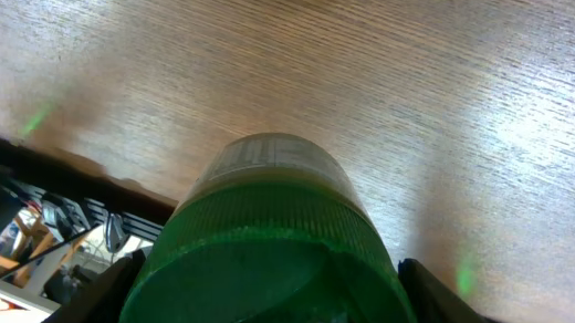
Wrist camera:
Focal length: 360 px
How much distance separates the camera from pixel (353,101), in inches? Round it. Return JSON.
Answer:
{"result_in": 8}
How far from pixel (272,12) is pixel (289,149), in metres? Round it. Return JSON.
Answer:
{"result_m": 0.09}
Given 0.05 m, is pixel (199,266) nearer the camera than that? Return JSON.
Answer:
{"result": false}
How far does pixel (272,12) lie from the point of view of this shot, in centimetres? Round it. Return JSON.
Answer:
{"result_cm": 16}
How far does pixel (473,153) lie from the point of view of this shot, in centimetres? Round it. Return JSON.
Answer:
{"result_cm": 20}
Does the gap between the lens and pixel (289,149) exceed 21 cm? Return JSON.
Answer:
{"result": false}
